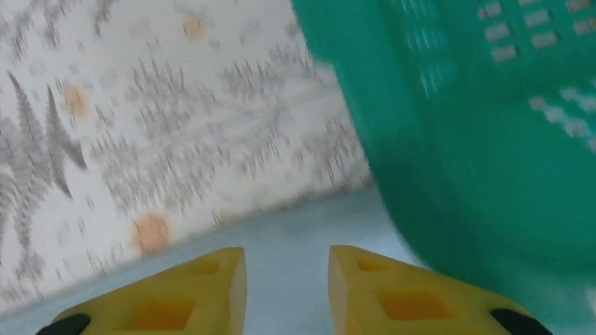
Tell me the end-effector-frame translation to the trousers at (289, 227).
right: 3 mm, down: 63 mm, forward: 86 mm

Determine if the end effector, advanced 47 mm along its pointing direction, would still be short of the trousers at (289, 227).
yes

